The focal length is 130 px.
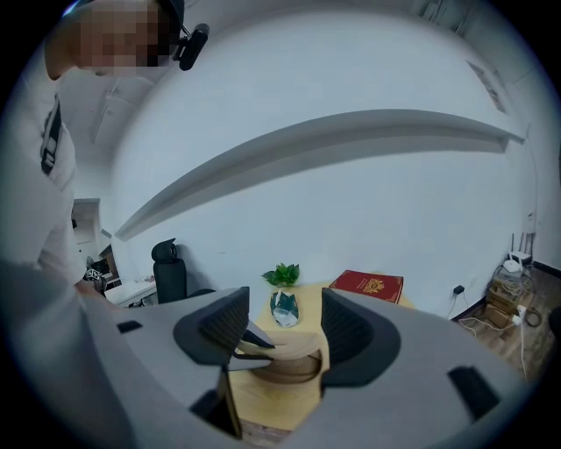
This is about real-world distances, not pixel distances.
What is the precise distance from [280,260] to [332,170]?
54.6cm

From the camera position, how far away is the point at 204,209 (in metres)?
0.815

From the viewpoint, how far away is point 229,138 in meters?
0.551

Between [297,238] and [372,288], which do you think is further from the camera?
[297,238]

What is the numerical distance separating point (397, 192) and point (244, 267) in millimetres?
958

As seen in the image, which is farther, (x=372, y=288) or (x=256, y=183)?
(x=256, y=183)

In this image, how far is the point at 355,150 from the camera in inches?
22.23

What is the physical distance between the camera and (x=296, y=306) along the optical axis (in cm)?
48.8

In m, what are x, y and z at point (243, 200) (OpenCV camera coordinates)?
(-0.224, -0.137, 0.737)

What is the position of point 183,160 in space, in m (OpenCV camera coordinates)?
(-0.590, -0.380, 0.640)

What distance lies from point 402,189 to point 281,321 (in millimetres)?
824

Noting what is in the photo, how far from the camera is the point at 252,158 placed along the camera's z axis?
69.2 centimetres

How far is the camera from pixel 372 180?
0.563 meters

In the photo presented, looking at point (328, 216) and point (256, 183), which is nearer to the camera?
point (328, 216)

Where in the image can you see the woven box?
(283,367)

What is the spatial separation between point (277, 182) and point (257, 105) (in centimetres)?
40.3

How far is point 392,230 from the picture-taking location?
564 millimetres

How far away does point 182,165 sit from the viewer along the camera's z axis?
2.113 ft
